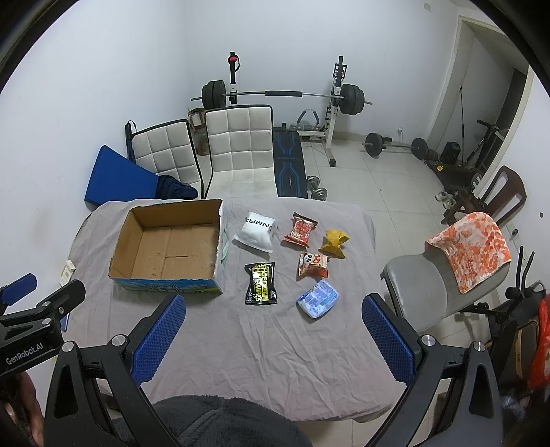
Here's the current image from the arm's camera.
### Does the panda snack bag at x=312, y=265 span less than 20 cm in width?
yes

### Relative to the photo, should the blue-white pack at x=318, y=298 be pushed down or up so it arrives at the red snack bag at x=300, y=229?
up

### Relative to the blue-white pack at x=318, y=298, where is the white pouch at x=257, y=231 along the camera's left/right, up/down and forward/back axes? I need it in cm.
left: 16.5 cm, up: 17.6 cm, forward: 9.1 cm

